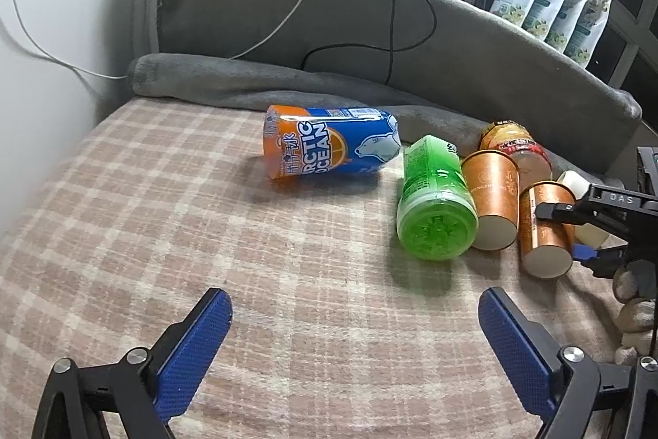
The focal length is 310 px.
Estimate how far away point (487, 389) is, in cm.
17.3
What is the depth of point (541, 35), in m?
0.47
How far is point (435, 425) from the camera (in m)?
0.15
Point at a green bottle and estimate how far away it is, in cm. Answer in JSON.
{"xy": [436, 218], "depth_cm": 22.8}
